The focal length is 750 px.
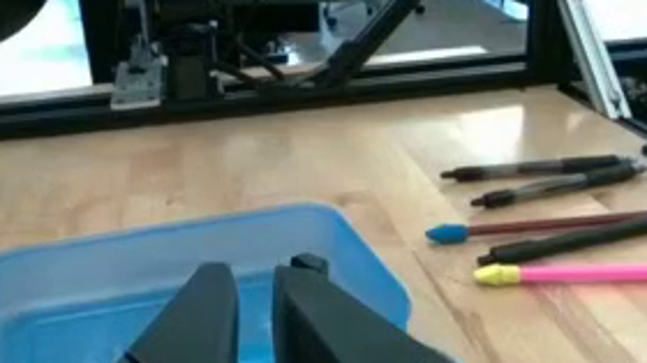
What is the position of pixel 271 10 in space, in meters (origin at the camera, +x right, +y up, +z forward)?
(-0.072, 0.232, 1.017)

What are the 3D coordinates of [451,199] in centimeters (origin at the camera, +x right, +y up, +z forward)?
(8.8, -1.3, 56.5)

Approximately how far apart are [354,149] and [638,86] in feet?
1.043

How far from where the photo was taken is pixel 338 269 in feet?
1.489

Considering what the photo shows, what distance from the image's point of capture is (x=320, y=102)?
0.769 meters

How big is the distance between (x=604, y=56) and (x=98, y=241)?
0.490m

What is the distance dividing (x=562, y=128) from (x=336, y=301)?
0.624 m

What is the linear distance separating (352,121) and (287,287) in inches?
24.94

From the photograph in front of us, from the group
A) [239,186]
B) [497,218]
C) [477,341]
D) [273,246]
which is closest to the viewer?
[477,341]

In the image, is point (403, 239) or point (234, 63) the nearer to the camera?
point (403, 239)

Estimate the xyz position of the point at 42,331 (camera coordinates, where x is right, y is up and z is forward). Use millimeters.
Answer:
(-161, -87, 414)

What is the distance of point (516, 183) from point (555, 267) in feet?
0.402

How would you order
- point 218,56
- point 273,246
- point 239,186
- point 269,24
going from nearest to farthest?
point 273,246 → point 239,186 → point 218,56 → point 269,24

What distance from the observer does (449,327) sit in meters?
0.419

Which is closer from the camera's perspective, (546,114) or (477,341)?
(477,341)

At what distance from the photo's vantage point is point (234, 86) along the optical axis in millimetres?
784

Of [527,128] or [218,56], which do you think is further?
[218,56]

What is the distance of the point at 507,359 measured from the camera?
1.295ft

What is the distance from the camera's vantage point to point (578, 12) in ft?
2.387

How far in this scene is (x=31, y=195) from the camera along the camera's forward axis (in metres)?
0.588

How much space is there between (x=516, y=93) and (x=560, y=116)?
0.072m

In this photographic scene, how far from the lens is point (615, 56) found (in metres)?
0.796

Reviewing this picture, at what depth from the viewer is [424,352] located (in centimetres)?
8.1
